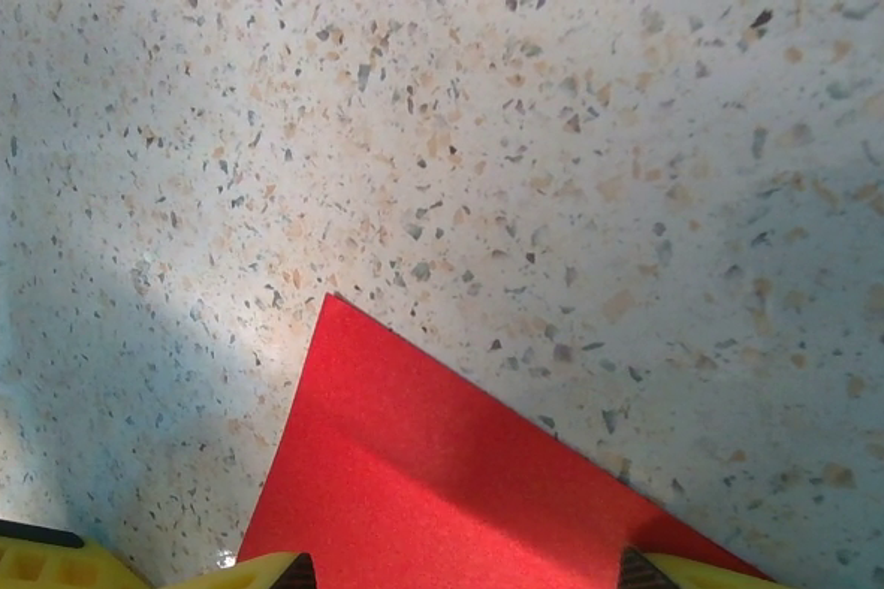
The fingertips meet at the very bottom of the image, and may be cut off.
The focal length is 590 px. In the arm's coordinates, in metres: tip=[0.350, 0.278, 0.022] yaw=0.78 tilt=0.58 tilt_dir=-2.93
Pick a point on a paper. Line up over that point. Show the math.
Paper: at (459, 523)
Going straight down, the gripper lands at: (502, 551)
Error right in the picture: about -0.009 m
Error up in the picture: about 0.003 m
Picture right, in the arm's axes = (cos(yaw), sin(yaw)) = (cos(0.78), sin(0.78)) = (0.711, 0.703)
Picture up, in the arm's axes = (-sin(yaw), cos(yaw)) = (-0.703, 0.711)
Move = error right * picture right + error up * picture up = -0.009 * (0.711, 0.703) + 0.003 * (-0.703, 0.711) = (-0.009, -0.004) m
Goal = tip + move = (0.350, 0.278) + (-0.009, -0.004) = (0.341, 0.274) m
Distance to move = sqrt((-0.009)^2 + (-0.004)^2) = 0.010 m
Lined up to begin with (within 0.02 m)? 0.010 < 0.02, so yes
